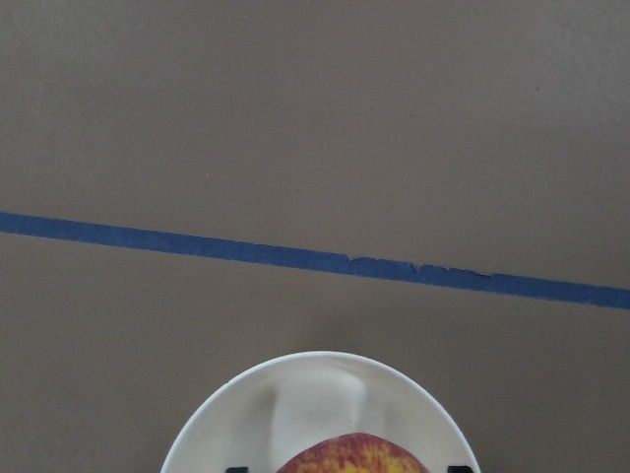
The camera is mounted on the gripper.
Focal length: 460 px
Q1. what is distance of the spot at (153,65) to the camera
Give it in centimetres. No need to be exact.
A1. Around 23cm.

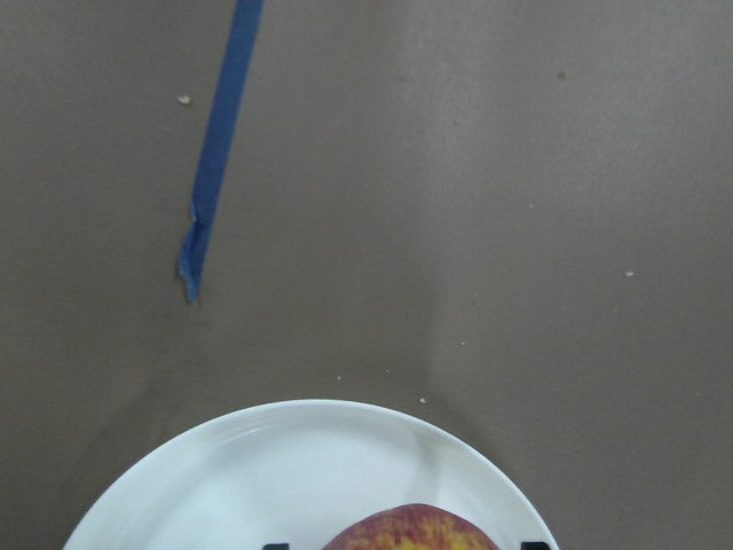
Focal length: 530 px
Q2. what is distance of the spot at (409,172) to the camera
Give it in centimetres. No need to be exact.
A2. Around 22cm.

